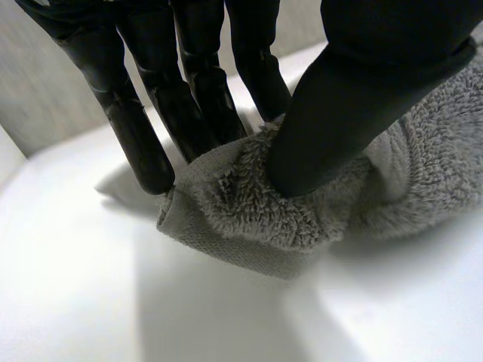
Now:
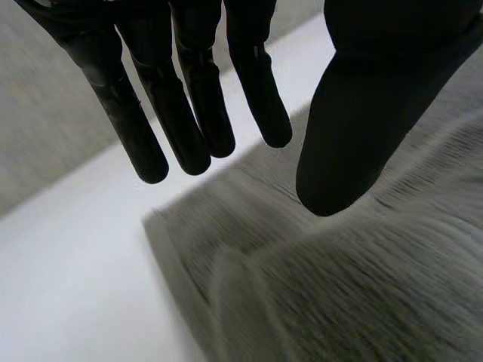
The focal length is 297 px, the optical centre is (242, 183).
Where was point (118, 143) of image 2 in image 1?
hidden
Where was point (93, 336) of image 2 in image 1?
[128, 214]
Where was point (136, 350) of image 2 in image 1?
[155, 224]
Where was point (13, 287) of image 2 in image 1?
[75, 183]
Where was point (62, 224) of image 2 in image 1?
[115, 150]
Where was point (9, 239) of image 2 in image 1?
[73, 155]
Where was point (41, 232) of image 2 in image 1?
[98, 153]
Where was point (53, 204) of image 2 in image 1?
[109, 136]
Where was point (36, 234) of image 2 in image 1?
[94, 154]
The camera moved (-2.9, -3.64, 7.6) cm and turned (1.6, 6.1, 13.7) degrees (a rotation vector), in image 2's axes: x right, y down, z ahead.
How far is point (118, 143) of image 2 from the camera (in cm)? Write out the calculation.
Same point in image 1: hidden, so can't triangulate
Depth by eye ≈ 56.7 cm
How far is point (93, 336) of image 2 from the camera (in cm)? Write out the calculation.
Same point in image 1: (128, 214)
Lens distortion: small
Corrected for the turn = (128, 214) rotated by (-1.6, -6.1, -13.7) degrees = (102, 255)
Shift in y = 255 - 336 = -81 px
Pixels from centre = 255 - 183 = 72 px
Depth = (focal length × move down - pixels from centre × move ahead) / shift = (297 × (-3.64) - 72 × 7.6) / (-81) = (-1081.08 - 547.2) / (-81) = -1628.28 / (-81) = 20.1 cm
